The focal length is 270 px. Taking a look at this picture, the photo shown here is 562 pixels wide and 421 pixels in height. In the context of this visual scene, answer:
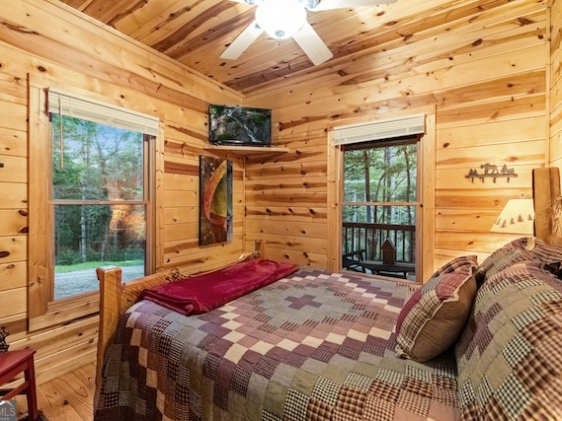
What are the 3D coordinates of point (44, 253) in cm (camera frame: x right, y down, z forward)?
(-173, 32, 193)

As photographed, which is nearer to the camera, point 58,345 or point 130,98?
point 58,345

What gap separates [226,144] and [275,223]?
118 cm

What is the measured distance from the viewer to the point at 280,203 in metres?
3.56

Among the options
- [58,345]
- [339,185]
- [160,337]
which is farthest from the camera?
[339,185]

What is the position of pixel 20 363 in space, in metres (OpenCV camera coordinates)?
(-1.48, 0.86, 1.48)

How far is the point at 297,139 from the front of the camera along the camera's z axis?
3.39 metres

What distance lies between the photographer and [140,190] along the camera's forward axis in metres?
2.63

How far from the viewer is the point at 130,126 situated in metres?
2.41

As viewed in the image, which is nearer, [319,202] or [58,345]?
[58,345]

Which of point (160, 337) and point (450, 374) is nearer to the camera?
point (450, 374)

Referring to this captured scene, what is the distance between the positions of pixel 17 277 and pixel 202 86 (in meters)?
2.55

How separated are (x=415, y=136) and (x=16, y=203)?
335 cm

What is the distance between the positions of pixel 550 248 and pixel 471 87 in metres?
1.80

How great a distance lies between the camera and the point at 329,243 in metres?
3.17

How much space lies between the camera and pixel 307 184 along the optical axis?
11.0ft

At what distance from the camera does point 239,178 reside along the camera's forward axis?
373 centimetres

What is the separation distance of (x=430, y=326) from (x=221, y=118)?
2.95m

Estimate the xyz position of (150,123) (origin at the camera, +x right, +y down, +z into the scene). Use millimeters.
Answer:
(-1254, -835, 2569)

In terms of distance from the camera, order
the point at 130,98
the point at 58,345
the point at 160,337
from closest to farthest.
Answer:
the point at 160,337, the point at 58,345, the point at 130,98

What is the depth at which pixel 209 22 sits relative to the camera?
7.56 feet

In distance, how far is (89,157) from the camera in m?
2.26

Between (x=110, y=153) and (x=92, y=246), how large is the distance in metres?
0.84
